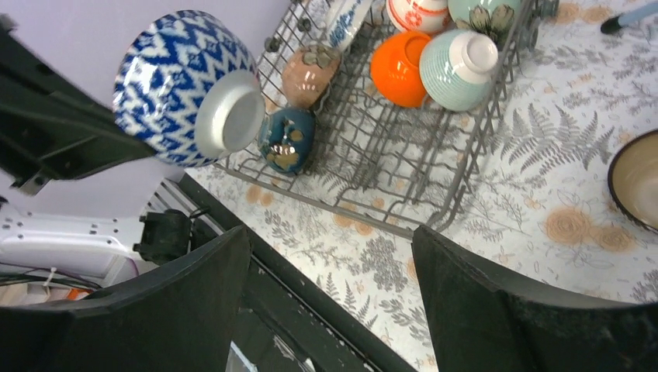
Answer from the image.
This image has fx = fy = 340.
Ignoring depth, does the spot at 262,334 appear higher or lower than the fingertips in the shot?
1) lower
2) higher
1
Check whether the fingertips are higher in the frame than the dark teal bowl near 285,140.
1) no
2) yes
1
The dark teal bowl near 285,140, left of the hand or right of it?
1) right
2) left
2
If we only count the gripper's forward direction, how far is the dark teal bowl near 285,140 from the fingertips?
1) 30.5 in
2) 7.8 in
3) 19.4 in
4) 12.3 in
4
